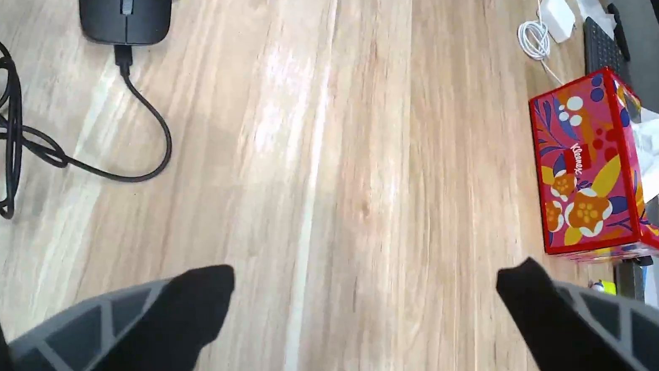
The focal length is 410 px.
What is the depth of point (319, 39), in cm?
37.7
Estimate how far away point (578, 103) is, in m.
0.514
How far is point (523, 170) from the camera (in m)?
0.525
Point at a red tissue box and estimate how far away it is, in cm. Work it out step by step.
Position in the image: (596, 214)
Edges: (538, 175), (637, 159)
Apparent span = sqrt((637 - 538)^2 + (175 - 159)^2) = 100 px
Physical span ≈ 12.1 cm
Depth = focal length * physical span / apparent span = 410 * 12.1 / 100 = 49.6 cm
